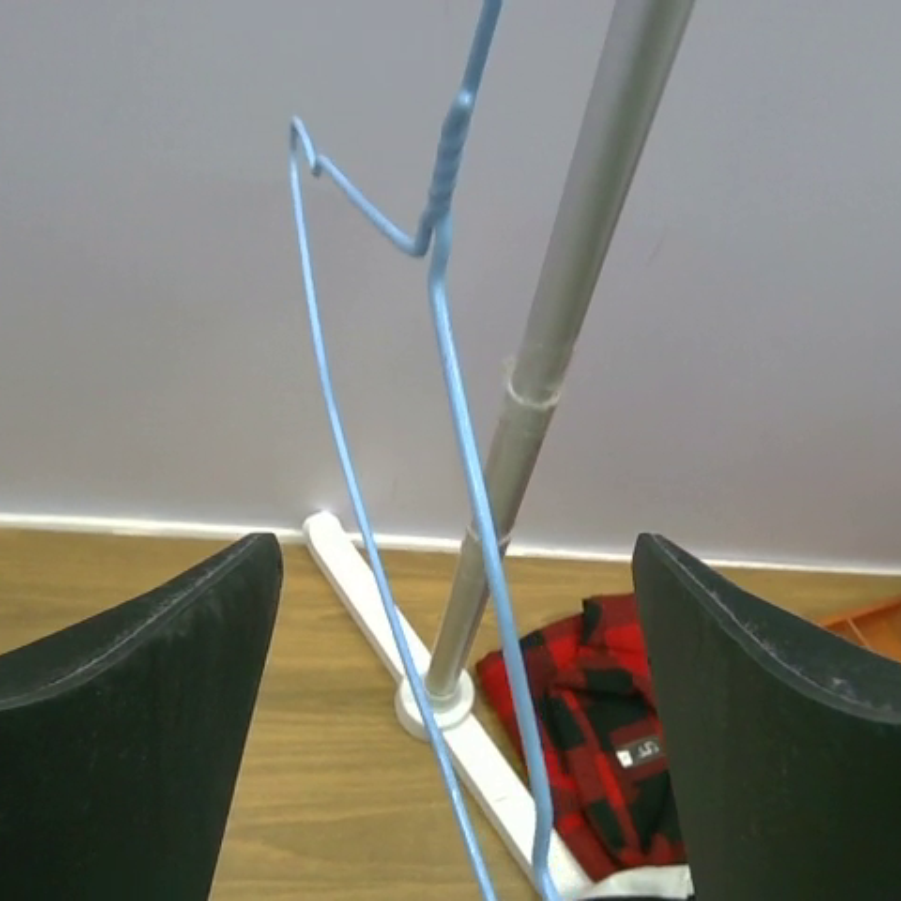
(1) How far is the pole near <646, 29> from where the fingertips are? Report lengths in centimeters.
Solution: 14.1
